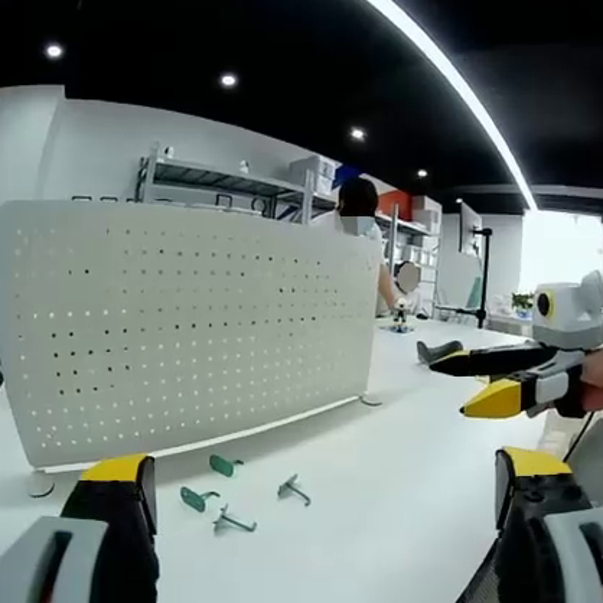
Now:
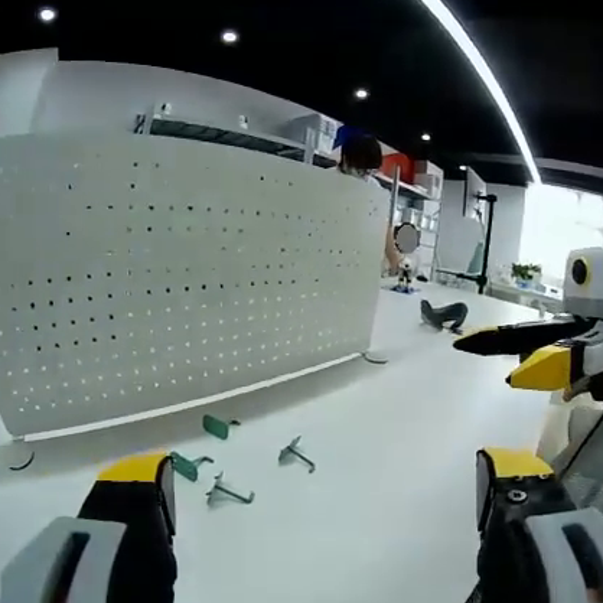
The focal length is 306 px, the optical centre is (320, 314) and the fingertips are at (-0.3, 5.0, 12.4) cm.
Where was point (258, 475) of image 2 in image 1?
[260, 508]
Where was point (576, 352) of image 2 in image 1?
[526, 385]
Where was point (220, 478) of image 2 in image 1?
[225, 510]
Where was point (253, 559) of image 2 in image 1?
[253, 578]
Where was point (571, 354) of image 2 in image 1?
[522, 387]
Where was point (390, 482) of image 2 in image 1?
[381, 514]
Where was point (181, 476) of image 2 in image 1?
[189, 507]
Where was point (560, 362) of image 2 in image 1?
[512, 394]
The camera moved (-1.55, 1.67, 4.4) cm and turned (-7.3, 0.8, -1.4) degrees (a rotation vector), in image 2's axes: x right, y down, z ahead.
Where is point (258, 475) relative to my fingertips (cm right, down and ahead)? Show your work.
Match in image 1: (260, 508)
Lens distortion: too large to triangulate
Estimated depth: about 30.7 cm
Right of the camera: about -6.9 cm
Down from the camera: about 18.2 cm
From the fingertips = (right, down, depth) - fingertips = (-6.9, 18.2, 30.7) - (-0.3, 5.0, 12.4) = (-6.6, 13.2, 18.3) cm
Would the fingertips close on that exact spot? no
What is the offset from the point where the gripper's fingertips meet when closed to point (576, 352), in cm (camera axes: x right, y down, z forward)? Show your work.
Match in image 1: (526, 385)
Lens distortion: too large to triangulate
Estimated depth: about 14.9 cm
Right of the camera: about 17.0 cm
Down from the camera: about 2.6 cm
From the fingertips = (right, down, depth) - fingertips = (17.0, 2.6, 14.9) - (-0.3, 5.0, 12.4) = (17.3, -2.4, 2.5) cm
Would the fingertips close on that exact spot? no
